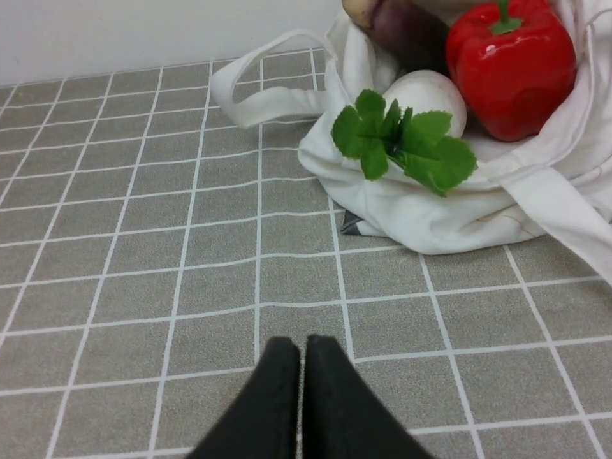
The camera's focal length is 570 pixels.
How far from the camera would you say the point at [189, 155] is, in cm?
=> It's about 42.5cm away.
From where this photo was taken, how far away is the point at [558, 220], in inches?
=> The depth is 10.5in.
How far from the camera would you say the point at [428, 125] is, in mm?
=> I'd say 287mm.
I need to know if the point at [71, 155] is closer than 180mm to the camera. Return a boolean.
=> False
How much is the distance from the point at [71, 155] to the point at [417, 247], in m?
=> ~0.278m
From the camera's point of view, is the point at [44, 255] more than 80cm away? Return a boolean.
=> False
